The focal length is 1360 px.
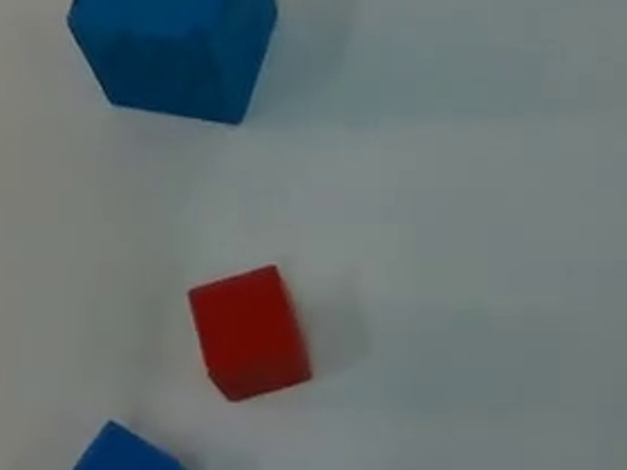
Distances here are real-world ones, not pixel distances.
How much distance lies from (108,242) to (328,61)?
0.103 metres

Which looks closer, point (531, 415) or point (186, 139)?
point (531, 415)

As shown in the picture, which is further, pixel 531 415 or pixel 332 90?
pixel 332 90

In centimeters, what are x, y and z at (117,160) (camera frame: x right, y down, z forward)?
(-7.0, -2.7, 49.9)

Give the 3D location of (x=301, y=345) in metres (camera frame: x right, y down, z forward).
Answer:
(-0.004, 0.035, 0.429)

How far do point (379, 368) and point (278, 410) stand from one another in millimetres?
36

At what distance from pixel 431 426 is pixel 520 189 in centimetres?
9.1

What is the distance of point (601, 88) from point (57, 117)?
0.197 meters

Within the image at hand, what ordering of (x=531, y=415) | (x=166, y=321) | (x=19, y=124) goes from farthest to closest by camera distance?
(x=19, y=124)
(x=166, y=321)
(x=531, y=415)

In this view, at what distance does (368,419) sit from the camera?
0.432 meters

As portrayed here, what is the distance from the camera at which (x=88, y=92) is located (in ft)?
1.692

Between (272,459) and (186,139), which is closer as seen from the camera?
(272,459)

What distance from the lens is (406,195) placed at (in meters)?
0.470

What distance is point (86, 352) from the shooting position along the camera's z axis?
1.519 feet

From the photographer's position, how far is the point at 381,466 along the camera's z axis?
0.424 metres

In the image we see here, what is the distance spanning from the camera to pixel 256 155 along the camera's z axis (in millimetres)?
490

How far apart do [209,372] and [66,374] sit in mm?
64

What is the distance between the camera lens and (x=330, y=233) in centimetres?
46.8

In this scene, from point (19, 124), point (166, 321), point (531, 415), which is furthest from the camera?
point (19, 124)

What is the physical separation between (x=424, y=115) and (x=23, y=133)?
0.484ft

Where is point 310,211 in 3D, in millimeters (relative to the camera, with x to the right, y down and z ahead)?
(-1, -8, 474)

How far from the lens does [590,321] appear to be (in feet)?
1.428

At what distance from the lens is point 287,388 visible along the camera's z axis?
17.43 inches
